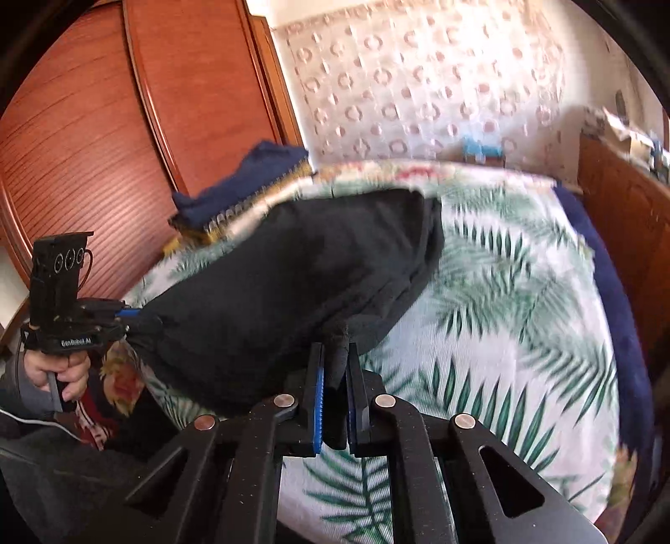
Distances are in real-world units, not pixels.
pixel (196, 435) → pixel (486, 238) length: 30 centimeters
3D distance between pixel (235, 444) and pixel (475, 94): 213 centimeters
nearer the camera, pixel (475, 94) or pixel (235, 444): pixel (235, 444)
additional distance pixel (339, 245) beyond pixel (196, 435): 20 centimeters
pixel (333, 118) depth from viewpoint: 192 centimeters
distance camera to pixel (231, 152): 105 centimeters
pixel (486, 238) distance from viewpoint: 25 centimeters
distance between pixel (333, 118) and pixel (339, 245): 217 centimeters
